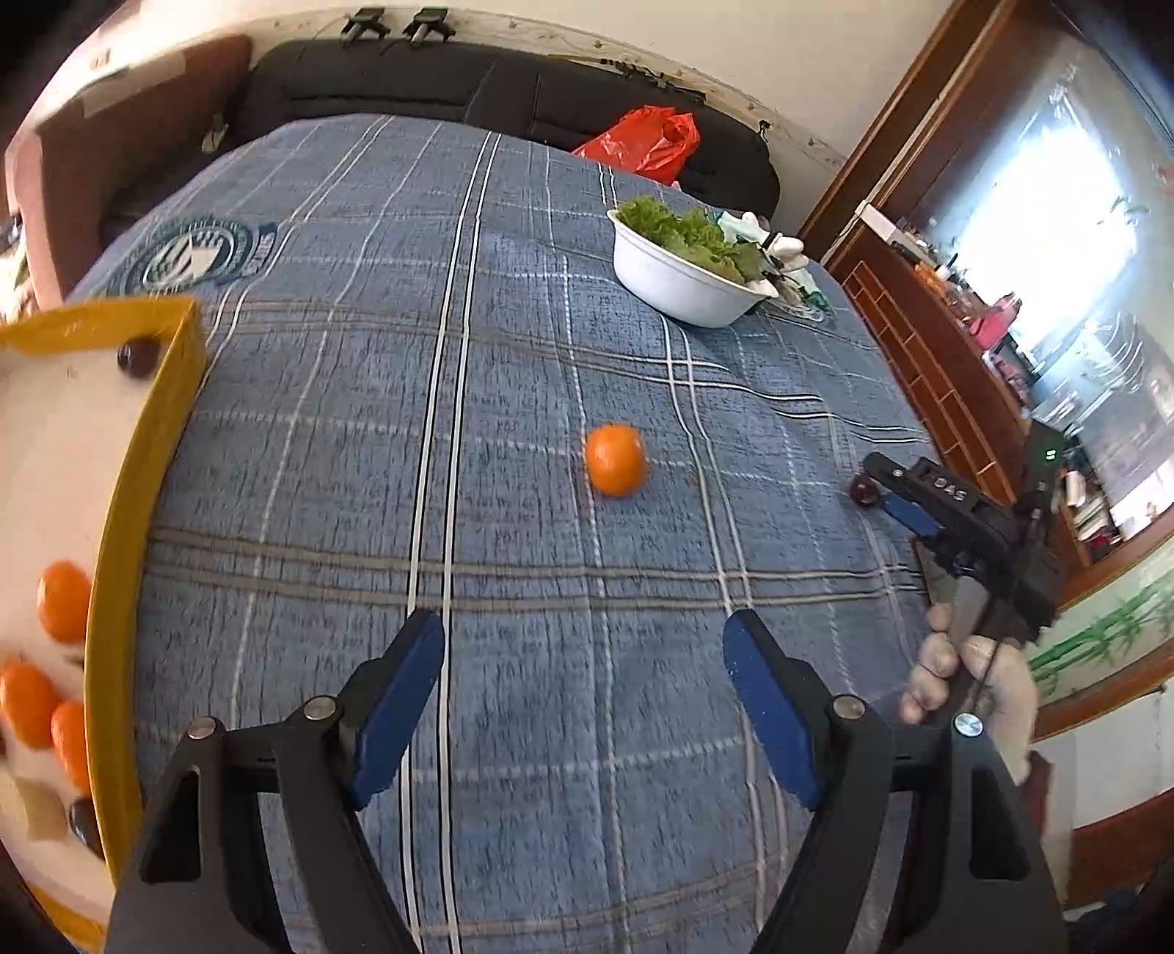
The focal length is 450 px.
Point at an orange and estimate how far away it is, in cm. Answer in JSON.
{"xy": [617, 465], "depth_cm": 21.7}
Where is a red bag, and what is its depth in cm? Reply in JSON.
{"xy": [650, 140], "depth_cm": 78.0}
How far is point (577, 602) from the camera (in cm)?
19.8
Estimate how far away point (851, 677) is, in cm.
22.5
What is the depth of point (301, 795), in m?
0.048
